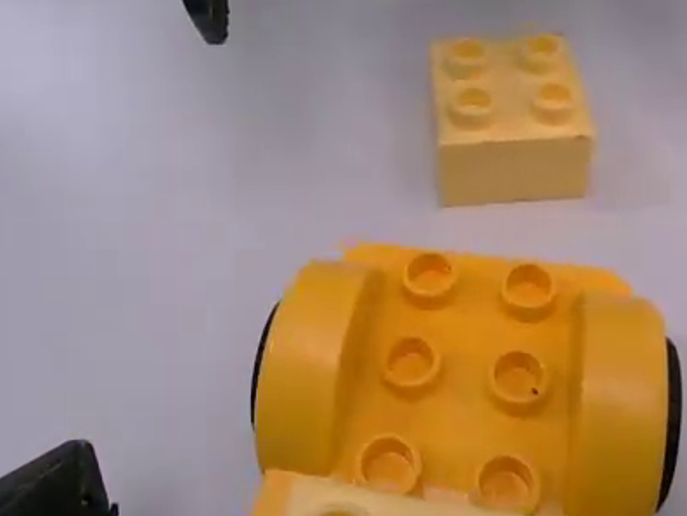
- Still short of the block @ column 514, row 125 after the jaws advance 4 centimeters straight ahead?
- yes
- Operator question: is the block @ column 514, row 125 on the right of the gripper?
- yes
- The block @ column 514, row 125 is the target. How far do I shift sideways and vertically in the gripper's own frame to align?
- right by 1.7 centimeters, up by 3.1 centimeters
